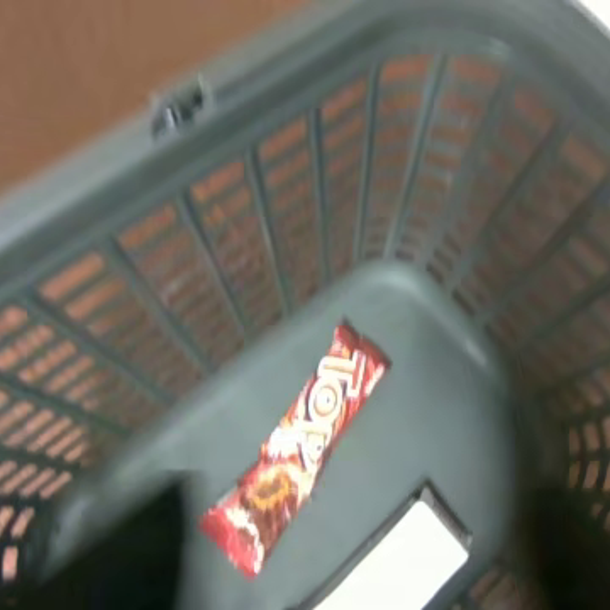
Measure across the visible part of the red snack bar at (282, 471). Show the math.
Physical size: about 18.1 cm
Edges: (225, 552), (372, 345)
Size in the image = sqrt((372 - 225)^2 + (552 - 345)^2) = 254 px
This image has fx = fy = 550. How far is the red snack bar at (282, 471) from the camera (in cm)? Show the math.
Distance = focal length * physical size / size in the image = 550 * 18.1 / 254 = 39.2 cm
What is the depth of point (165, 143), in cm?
21.0
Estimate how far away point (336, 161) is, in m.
0.29
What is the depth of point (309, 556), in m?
0.38
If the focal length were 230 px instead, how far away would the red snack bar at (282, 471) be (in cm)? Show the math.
Distance = focal length * physical size / size in the image = 230 * 18.1 / 254 = 16.4 cm
